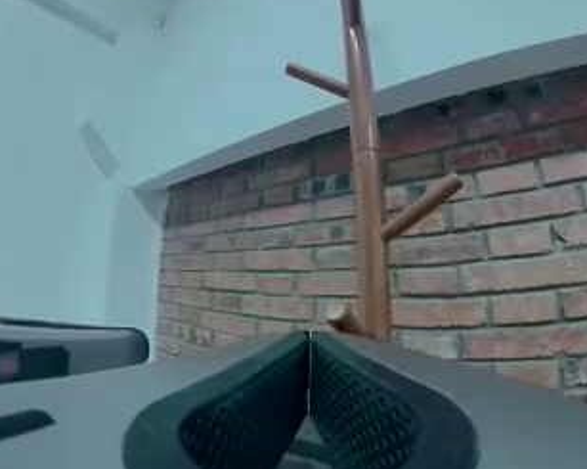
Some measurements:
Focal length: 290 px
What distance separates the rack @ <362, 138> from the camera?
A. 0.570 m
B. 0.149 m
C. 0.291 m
C
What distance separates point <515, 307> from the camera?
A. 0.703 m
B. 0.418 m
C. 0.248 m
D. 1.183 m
B
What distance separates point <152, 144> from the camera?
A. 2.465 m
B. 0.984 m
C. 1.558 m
B
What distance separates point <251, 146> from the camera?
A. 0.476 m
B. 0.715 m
B
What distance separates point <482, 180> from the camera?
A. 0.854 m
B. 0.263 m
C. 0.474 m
C
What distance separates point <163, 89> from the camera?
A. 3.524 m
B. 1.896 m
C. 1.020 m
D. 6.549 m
C
